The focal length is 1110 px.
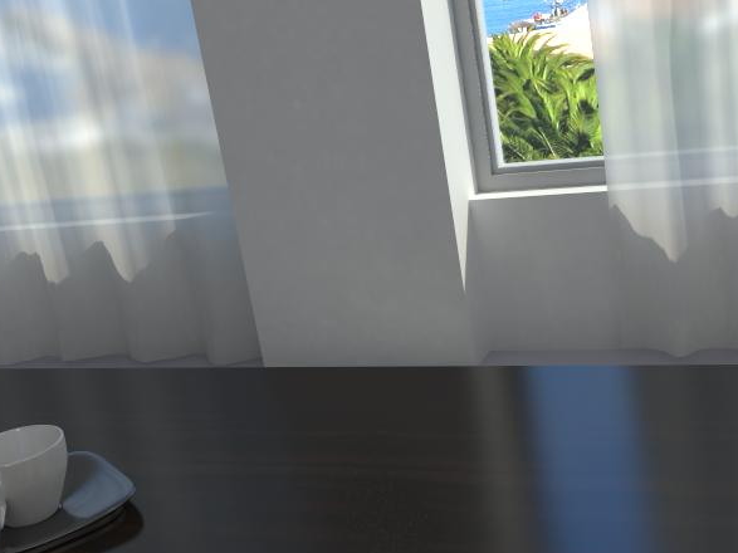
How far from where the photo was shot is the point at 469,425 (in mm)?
946

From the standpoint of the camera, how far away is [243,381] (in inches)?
45.2

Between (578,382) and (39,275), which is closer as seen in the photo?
(578,382)

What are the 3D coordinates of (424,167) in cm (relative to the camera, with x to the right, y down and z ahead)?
(16, -32, 330)

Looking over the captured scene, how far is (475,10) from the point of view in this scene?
3356 mm

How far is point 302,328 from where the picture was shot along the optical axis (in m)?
3.65

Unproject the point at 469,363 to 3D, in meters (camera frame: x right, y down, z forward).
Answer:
(0.31, 0.27, 3.44)

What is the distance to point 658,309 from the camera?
10.6 ft

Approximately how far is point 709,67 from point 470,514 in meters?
2.46

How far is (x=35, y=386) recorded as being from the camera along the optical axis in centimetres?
125

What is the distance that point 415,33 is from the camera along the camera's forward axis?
10.4 feet

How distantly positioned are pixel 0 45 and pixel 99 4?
418 mm

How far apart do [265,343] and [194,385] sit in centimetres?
257

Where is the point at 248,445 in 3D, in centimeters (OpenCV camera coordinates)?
(-11, 15, 99)

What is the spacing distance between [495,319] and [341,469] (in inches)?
105

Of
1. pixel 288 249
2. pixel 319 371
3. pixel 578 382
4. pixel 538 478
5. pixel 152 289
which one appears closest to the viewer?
pixel 538 478

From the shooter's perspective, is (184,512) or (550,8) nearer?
(184,512)

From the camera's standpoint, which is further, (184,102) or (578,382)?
(184,102)

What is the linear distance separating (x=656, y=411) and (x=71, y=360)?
137 inches

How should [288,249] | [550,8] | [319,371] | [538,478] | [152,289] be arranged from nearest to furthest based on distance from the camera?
[538,478], [319,371], [550,8], [288,249], [152,289]

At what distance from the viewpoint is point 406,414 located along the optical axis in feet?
3.26

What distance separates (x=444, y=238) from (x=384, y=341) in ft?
1.37

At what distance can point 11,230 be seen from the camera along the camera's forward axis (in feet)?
13.6
